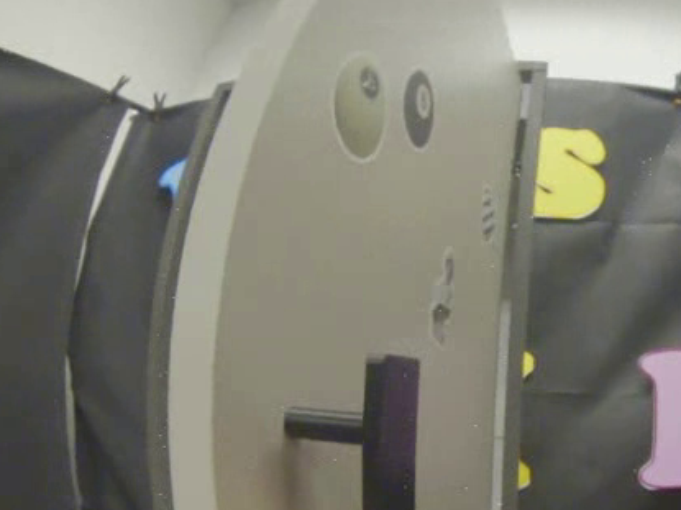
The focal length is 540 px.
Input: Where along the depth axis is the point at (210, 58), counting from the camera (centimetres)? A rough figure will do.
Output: ~233 cm.
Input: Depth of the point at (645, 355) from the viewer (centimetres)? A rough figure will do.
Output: ~88 cm.
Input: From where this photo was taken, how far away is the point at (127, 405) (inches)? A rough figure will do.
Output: ~45 in.
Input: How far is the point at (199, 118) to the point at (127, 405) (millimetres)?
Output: ~818 mm.
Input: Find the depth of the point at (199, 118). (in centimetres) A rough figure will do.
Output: ~140 cm.
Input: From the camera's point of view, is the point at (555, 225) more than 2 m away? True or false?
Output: False.
